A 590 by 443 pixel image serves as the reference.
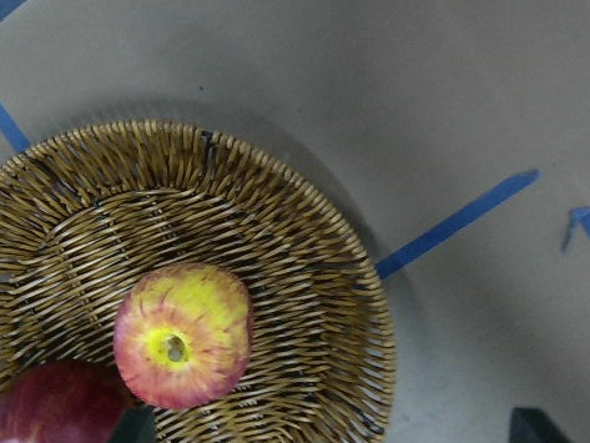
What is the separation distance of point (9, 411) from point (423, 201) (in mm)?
227

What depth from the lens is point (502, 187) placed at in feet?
1.00

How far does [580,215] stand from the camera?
0.31 meters

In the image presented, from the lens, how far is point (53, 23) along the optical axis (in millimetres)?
283

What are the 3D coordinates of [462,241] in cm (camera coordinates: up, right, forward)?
(-1.1, 8.8, 30.9)

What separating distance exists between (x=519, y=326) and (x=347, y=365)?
9.8 centimetres

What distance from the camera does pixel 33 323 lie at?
0.30 meters

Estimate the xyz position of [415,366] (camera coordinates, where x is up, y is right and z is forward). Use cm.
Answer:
(-8.0, 6.7, 32.1)

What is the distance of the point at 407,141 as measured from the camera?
0.981ft

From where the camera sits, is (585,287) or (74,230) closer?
(74,230)

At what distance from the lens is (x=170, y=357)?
25.0 cm

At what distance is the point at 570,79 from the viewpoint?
297 millimetres

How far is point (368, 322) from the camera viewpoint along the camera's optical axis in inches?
11.65

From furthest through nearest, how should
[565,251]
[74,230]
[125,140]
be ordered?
[565,251], [74,230], [125,140]

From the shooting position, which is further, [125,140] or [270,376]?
[270,376]

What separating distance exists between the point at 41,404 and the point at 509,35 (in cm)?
28.7

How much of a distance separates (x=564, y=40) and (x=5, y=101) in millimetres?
283

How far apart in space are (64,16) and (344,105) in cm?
14.6

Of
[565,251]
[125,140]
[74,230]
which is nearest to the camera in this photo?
[125,140]

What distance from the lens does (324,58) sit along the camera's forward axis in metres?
0.29

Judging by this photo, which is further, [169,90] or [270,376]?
[270,376]

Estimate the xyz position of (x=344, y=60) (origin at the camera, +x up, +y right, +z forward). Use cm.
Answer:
(8.0, 2.5, 29.1)

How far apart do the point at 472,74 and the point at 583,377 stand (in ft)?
0.59
